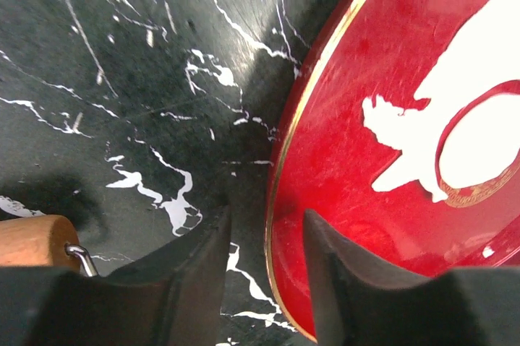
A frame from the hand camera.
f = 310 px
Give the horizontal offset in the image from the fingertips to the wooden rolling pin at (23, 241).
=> 78 millimeters left
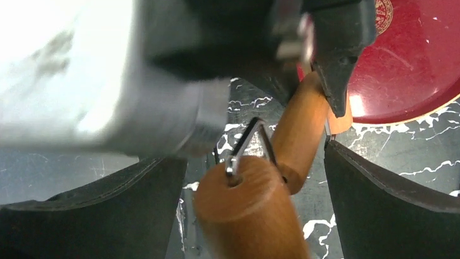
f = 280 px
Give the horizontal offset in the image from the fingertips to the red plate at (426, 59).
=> 221 millimeters right
